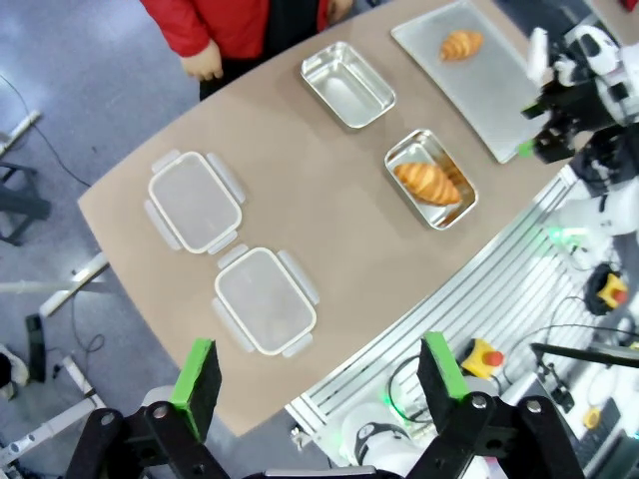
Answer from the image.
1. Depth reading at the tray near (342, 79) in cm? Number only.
72.8
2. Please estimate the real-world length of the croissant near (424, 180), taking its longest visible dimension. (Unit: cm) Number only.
11.6
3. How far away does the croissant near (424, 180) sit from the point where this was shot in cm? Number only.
67.2
